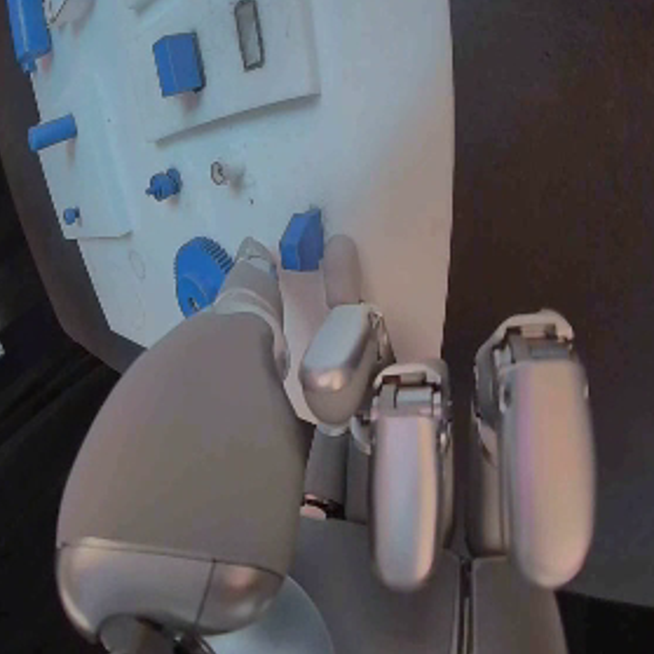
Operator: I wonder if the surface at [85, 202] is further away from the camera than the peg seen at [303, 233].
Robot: yes
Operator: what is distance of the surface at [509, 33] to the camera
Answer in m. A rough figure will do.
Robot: It's 0.08 m away.
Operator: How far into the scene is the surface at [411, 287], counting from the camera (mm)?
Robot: About 142 mm from the camera.
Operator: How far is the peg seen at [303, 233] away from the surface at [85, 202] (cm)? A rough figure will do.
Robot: Estimated: 24 cm.
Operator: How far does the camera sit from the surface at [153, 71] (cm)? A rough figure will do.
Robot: 14 cm or so.
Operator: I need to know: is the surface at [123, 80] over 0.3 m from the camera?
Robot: no
